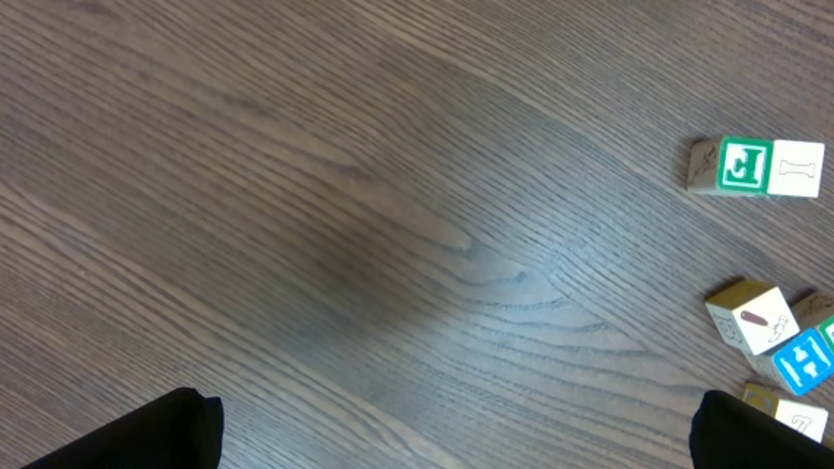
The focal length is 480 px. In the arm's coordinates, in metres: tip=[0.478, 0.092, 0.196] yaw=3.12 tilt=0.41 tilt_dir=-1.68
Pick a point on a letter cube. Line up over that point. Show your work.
Letter cube: pixel (750, 309)
Where the gripper would land: (424, 290)
Offset right in the image ≈ 0.186 m
Offset up in the image ≈ -0.006 m
Image right, in the arm's axes = (cos(yaw), sin(yaw)) = (cos(3.12), sin(3.12)) = (-1.000, 0.022)
Image up, in the arm's axes = (-sin(yaw), cos(yaw)) = (-0.022, -1.000)
Move = offset right × image right + offset up × image up = 0.186 × (-1.000, 0.022) + (-0.006) × (-0.022, -1.000) = (-0.186, 0.010) m
Goal = tip + move = (0.478, 0.092) + (-0.186, 0.010) = (0.292, 0.102) m
Length of the move = √((-0.186)² + 0.010²) = 0.186 m
Lined up already (within 0.02 m)? 0.186 ≥ 0.02, so no
